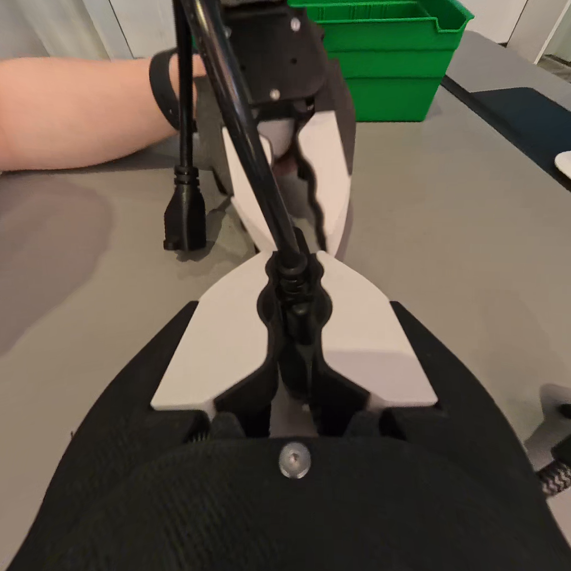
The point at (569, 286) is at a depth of 19 centimeters.
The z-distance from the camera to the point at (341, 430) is 15 centimeters.
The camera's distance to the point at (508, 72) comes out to 39 centimeters.
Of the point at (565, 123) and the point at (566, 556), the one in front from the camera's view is the point at (566, 556).
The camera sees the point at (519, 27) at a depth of 221 centimeters.
